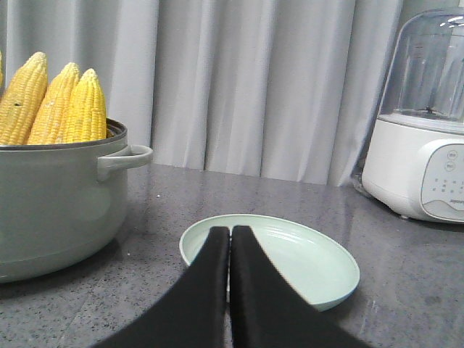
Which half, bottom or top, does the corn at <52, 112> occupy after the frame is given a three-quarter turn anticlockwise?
Top
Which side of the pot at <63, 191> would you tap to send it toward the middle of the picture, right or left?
Left
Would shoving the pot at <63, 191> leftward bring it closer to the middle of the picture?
No
